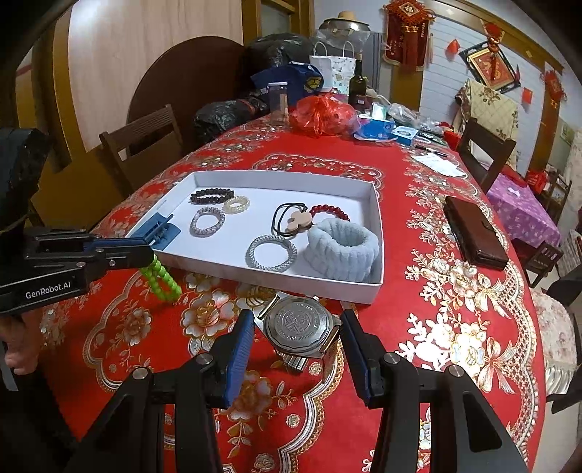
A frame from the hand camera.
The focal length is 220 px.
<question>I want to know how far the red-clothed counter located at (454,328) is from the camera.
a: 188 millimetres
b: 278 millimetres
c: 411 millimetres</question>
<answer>a</answer>
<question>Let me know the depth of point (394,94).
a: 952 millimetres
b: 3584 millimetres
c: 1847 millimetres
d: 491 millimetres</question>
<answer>c</answer>
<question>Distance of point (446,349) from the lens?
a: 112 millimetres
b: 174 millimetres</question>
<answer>b</answer>
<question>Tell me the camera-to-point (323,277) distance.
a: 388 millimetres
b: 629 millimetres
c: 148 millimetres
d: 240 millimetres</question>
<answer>d</answer>
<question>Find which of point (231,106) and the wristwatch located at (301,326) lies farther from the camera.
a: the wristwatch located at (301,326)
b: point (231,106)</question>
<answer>b</answer>
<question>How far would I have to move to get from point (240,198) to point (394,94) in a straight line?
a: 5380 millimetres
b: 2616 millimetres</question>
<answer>b</answer>
